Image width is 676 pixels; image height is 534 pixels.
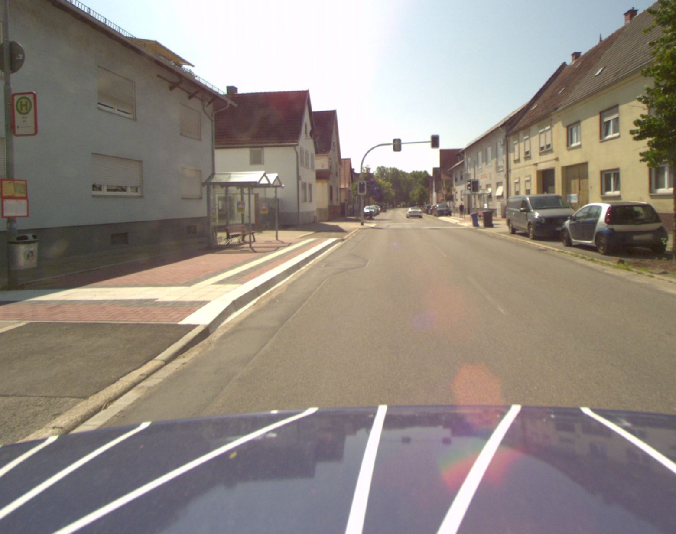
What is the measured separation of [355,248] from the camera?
15.4 m

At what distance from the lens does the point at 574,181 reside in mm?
21419

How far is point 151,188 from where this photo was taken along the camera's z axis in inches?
608

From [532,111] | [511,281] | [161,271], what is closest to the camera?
[511,281]

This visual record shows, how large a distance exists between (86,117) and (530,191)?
27568 mm

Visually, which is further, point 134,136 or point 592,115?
point 592,115

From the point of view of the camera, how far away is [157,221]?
15950 millimetres

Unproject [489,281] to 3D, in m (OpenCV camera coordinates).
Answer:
(3.32, 0.30, 8.31)

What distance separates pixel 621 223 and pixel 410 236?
11.1 meters

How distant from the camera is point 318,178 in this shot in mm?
40954

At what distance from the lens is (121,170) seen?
45.5 ft

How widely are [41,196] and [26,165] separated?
892mm

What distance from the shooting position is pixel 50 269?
1099cm

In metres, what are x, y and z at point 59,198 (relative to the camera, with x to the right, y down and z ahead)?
(-7.49, -1.97, 11.62)

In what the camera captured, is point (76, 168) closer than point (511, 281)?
No

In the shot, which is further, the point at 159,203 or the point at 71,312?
the point at 159,203

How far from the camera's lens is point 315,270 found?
1075cm

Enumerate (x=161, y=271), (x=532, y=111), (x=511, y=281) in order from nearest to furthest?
(x=511, y=281), (x=161, y=271), (x=532, y=111)

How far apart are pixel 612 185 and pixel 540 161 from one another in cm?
893

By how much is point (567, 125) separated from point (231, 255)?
20511 millimetres

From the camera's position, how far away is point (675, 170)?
8257 mm

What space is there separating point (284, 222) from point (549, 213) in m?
18.7

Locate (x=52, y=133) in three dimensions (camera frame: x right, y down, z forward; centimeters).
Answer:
(-755, -364, 1117)
